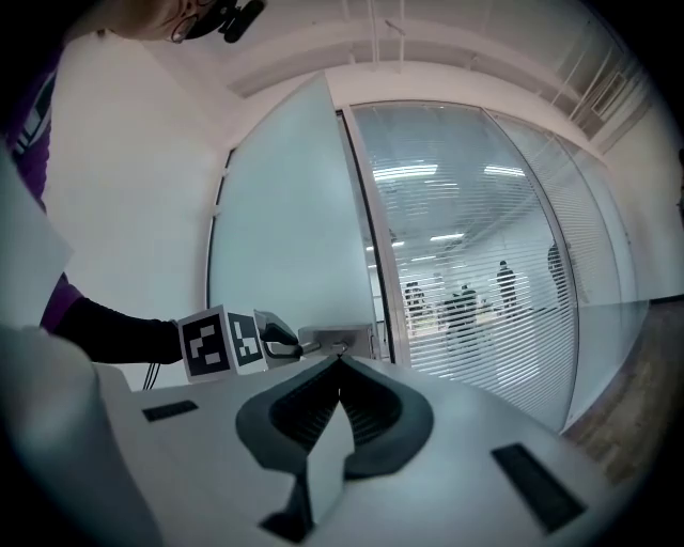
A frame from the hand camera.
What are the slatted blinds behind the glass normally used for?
They are used to control light and give privacy.

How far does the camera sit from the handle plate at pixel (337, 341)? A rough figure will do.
12 inches

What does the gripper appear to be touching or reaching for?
It is at the metal handle fitting on a frosted glass door.

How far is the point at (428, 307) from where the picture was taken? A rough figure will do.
21 inches

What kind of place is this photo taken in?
It is an indoor space with white walls and glass partitions, like an office.

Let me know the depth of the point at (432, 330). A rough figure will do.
21 inches

